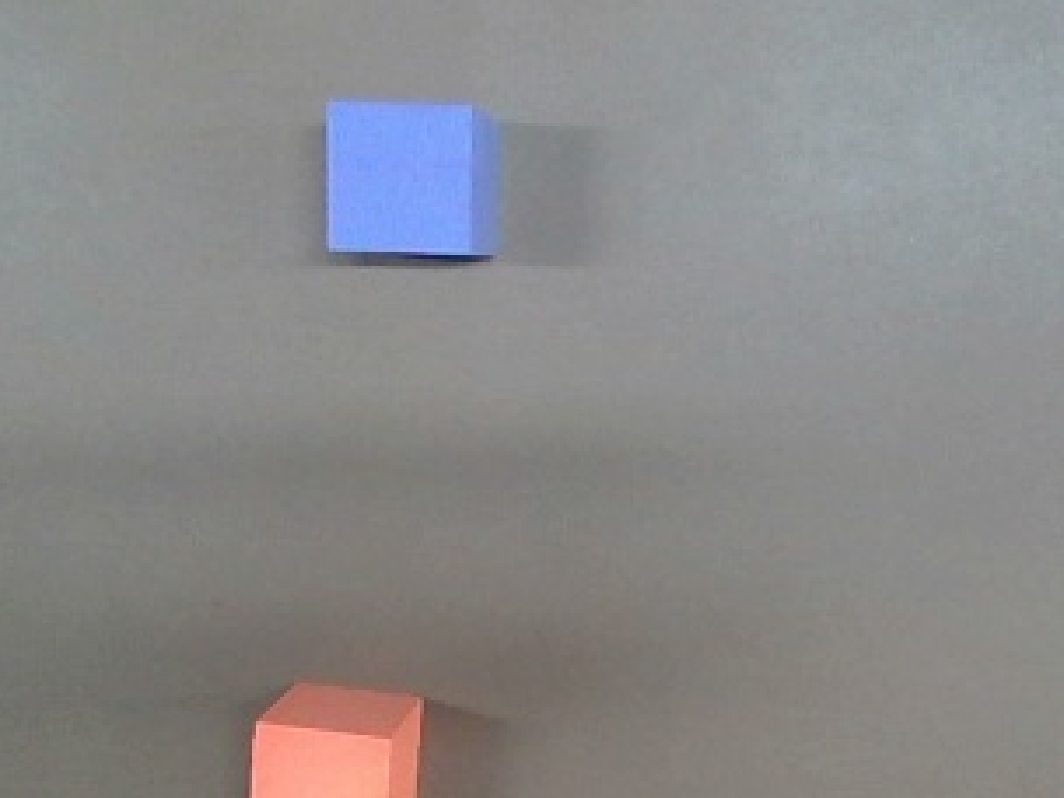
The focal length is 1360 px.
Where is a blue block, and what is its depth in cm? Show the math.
Position in the image: (414, 173)
Edges: (413, 106), (413, 253)
Size in pixels = 253 - 106 = 147 px
True size ~ 5.8 cm
Distance = focal length * true size / size in pixels = 1360 * 5.8 / 147 = 53.7 cm
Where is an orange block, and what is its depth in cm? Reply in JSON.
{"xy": [334, 750], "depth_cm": 59.2}
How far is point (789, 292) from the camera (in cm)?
60.3
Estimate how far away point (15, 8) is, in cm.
60.1
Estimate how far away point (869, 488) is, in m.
0.617
